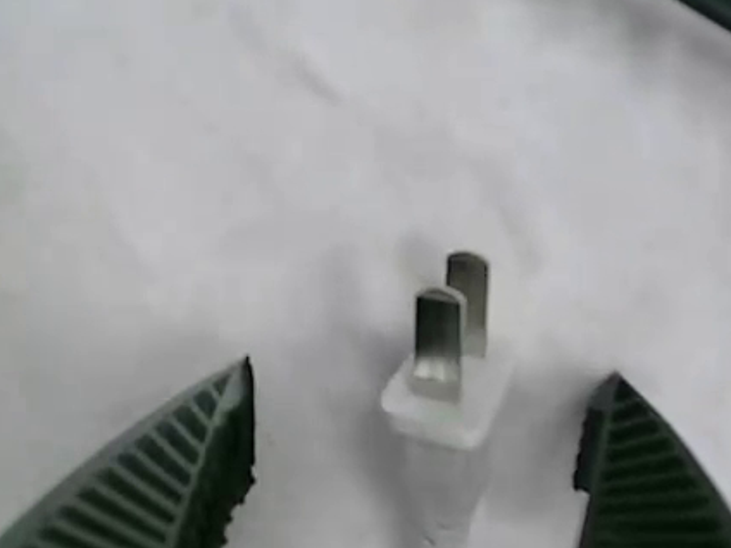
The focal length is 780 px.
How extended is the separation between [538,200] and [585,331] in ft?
0.08

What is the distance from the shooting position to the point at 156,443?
0.342 ft

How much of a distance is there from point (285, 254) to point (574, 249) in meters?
0.05

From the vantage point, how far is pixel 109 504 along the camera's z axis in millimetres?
94

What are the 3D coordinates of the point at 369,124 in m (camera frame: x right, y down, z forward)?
(0.001, -0.023, 0.122)

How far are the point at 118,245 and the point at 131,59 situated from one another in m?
0.03

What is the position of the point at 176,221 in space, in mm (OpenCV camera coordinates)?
(-32, -9, 129)

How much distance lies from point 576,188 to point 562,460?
4.8 cm

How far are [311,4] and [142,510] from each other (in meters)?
0.07

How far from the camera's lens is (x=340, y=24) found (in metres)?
0.12

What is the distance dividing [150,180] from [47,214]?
20 mm

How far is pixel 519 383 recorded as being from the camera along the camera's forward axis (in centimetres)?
13.7

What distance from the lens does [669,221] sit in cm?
12.6

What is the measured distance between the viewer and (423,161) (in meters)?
0.12

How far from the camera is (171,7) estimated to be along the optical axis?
0.12 m

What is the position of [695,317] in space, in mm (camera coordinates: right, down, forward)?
(52, 7, 132)

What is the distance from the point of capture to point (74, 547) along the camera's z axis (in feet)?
0.29

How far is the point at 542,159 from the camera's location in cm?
12.3
